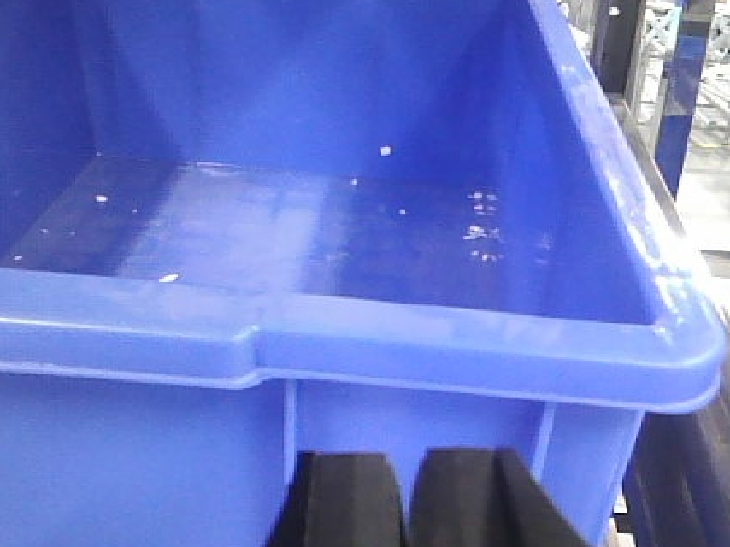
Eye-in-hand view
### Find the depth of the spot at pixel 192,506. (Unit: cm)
24.8 cm

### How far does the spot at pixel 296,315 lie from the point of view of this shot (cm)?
20.7 cm

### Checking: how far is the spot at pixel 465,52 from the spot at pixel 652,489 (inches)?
13.0 in

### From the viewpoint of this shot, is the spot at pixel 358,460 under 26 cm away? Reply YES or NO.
YES

